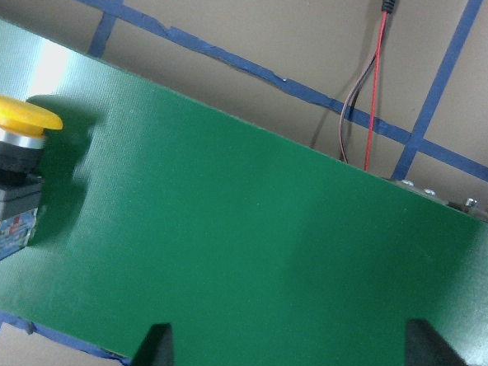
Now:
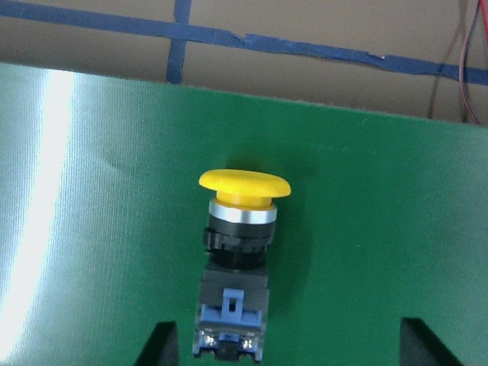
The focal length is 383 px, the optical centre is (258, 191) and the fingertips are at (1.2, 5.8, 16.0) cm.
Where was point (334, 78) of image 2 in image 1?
[237, 86]
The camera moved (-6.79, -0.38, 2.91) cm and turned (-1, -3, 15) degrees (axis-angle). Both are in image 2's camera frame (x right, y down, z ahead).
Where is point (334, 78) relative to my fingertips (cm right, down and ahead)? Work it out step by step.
In image 1: (237, 86)
Lens distortion: small
Without the rotation = (237, 86) rotated by (1, 3, -15) degrees = (229, 86)
Disparity in x = 229 - 334 = -105 px
Pixels from centre = 229 - 258 = -29 px
Depth = (focal length * move right - pixels from centre * move ahead) / disparity = (383 * (-6.79) - (-29) * 2.91) / (-105) = (-2600.57 - (-84.39)) / (-105) = -2516.18 / (-105) = 24.0 cm
Right of the camera = (x - centre x) * depth / focal length = (334 - 258) * 24.0 / 383 = 4.8 cm
Down from the camera = (y - centre y) * depth / focal length = (78 - 191) * 24.0 / 383 = -7.1 cm
From the fingertips = (right, down, depth) - fingertips = (4.8, -7.1, 24.0) - (1.2, 5.8, 16.0) = (3.6, -12.9, 8.0) cm
Between the fingers? no
